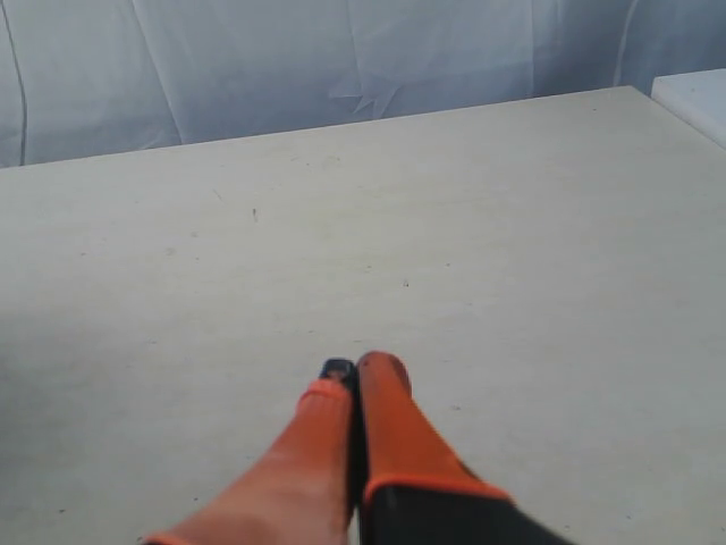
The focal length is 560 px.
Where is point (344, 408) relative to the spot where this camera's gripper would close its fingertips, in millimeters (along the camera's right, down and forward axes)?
(-2, -6, -28)

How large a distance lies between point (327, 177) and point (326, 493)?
495mm

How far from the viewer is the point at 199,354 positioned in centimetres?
37.4

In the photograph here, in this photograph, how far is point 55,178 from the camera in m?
0.606

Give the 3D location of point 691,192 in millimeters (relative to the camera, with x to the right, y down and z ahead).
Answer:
(274, -47, 469)

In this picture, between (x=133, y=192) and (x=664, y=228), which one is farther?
(x=133, y=192)

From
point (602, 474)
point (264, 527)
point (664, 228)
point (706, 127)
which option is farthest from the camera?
point (706, 127)

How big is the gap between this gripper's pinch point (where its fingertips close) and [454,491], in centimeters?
5.2

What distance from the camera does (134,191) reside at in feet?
1.865

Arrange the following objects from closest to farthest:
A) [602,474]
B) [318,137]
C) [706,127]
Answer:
[602,474] < [706,127] < [318,137]

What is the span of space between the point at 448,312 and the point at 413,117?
325 millimetres

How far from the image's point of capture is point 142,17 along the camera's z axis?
63.1cm

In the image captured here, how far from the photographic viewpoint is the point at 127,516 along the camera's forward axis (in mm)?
288

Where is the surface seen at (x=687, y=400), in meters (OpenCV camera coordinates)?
(0.180, 0.083, 0.311)

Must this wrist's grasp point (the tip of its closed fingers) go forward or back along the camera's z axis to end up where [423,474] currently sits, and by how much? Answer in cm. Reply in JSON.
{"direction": "back", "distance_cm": 4.7}

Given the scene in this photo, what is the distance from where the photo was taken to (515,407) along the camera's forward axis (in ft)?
1.042

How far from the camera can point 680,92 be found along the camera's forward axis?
22.49 inches

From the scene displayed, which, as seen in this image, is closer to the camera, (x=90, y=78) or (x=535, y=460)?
(x=535, y=460)

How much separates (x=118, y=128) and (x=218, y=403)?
1.611 ft

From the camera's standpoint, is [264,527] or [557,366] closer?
[264,527]

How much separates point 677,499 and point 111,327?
363mm

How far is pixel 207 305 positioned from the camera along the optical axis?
0.414 metres

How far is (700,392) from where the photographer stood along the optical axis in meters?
0.314

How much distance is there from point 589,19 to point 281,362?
55.0 centimetres

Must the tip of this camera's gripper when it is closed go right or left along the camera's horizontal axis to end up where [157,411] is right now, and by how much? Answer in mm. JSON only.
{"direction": "left", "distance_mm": 123}

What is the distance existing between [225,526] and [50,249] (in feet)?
1.668

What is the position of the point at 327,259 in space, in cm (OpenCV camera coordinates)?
(-2.7, 0.9, 44.5)
